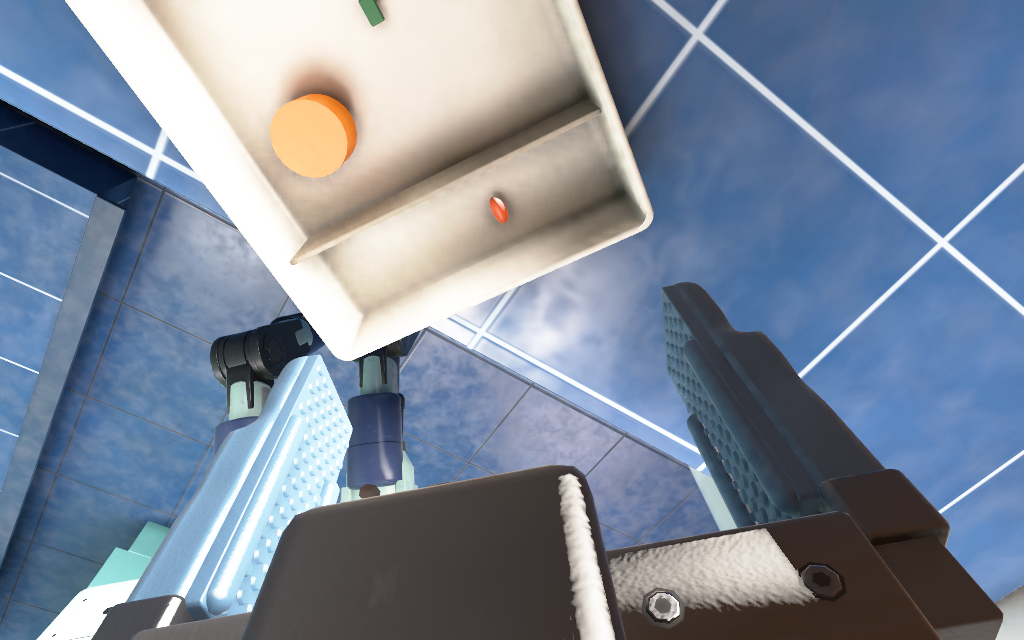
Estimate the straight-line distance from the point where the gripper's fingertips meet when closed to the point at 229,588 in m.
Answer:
0.09

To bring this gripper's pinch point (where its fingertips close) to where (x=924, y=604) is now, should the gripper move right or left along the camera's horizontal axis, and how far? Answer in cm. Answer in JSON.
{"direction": "right", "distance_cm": 5.4}

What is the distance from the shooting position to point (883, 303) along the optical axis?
34.8cm

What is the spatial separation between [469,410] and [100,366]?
0.88 m

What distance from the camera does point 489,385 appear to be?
4.476ft

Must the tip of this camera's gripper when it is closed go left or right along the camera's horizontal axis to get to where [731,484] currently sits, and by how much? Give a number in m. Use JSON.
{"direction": "right", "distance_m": 0.050}

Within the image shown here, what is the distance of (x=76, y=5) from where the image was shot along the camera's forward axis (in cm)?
21.3

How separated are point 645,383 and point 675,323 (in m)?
0.24

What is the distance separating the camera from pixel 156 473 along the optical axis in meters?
1.46

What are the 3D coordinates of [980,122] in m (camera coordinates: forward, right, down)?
(0.296, 0.252, -0.106)

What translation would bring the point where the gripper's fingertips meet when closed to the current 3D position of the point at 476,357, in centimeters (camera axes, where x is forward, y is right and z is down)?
(116.6, -8.1, 7.8)

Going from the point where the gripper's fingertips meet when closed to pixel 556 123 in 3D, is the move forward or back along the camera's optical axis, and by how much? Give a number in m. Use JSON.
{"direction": "forward", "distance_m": 0.105}

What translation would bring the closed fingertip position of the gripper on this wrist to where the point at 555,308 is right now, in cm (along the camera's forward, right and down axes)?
(18.3, 3.1, -1.9)

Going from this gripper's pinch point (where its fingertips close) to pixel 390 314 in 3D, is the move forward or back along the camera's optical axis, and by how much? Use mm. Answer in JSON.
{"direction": "forward", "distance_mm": 157}

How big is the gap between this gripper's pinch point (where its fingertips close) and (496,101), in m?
0.17

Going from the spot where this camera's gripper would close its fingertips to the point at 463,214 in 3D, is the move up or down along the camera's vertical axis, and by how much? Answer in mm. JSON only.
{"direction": "up", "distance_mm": 71}

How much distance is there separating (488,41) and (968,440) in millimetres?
438

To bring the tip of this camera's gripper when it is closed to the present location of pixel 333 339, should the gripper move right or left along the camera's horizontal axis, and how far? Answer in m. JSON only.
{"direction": "left", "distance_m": 0.091}

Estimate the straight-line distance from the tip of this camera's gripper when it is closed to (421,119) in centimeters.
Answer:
17.4

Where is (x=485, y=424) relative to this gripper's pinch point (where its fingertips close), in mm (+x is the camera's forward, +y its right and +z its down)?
(1265, -65, 258)
